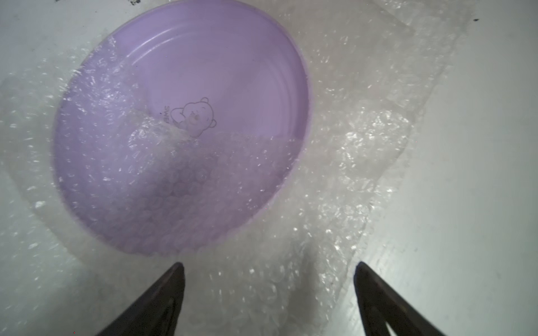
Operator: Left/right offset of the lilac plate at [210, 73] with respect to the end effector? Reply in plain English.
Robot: The side-to-side move that centers the gripper on the lilac plate at [210, 73] is 55 millimetres left.
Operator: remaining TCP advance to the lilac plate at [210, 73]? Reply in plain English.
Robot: The axial distance from the jaws to the lilac plate at [210, 73] is 135 millimetres.
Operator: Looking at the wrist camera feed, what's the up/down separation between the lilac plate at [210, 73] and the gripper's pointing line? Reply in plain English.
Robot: In gripper coordinates, the vertical delta from the gripper's pointing axis to the lilac plate at [210, 73] is 79 millimetres up.
